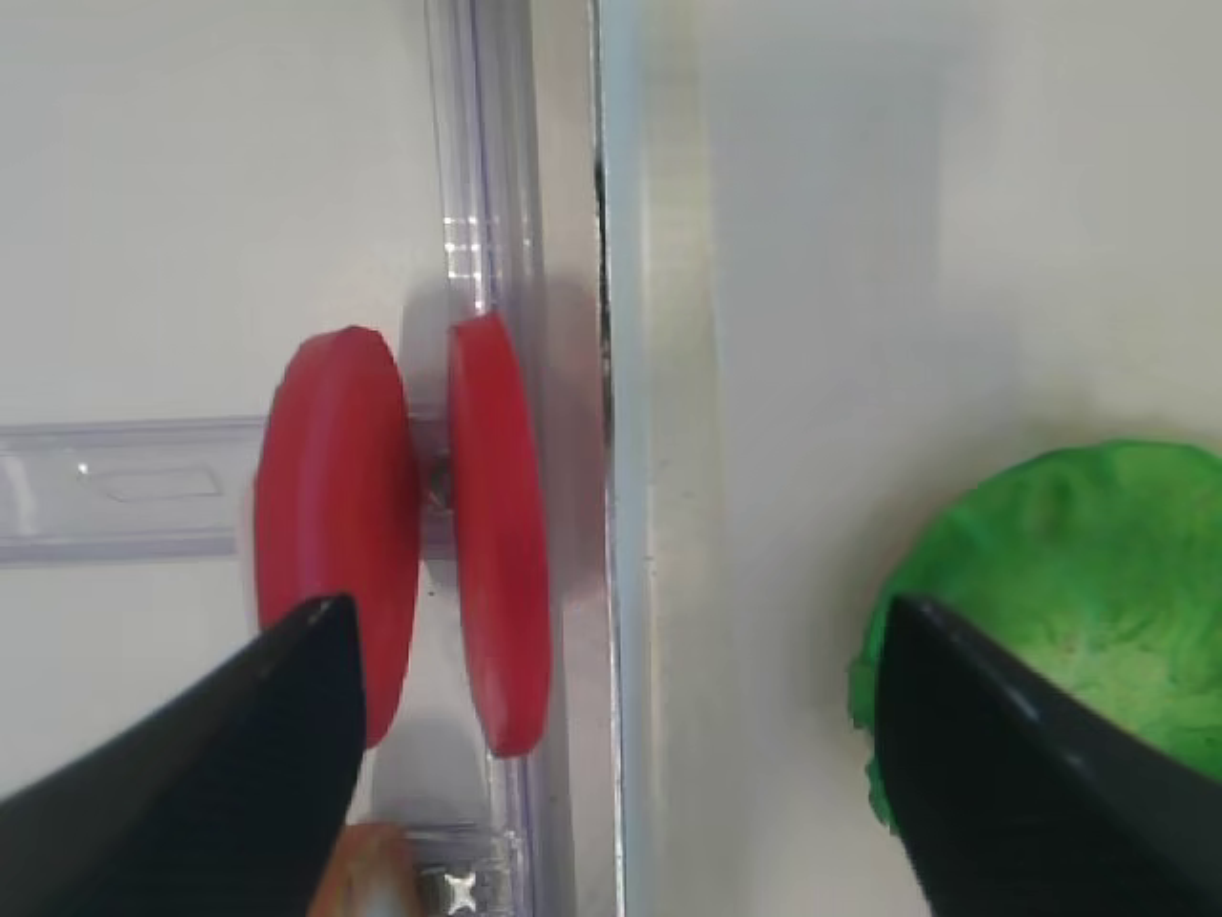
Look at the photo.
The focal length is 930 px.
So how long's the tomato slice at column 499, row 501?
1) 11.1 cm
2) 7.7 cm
2
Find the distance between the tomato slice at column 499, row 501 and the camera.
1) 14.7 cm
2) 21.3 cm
1
